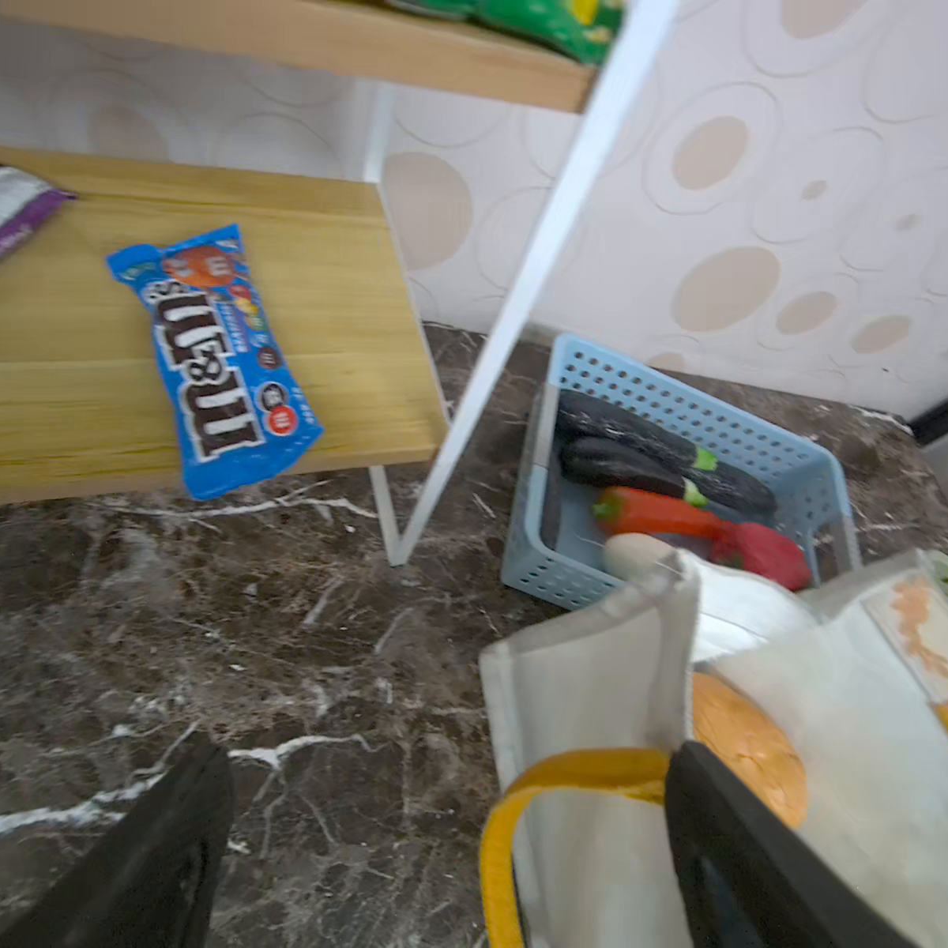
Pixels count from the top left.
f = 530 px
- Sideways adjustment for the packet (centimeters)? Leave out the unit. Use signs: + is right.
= -9.8
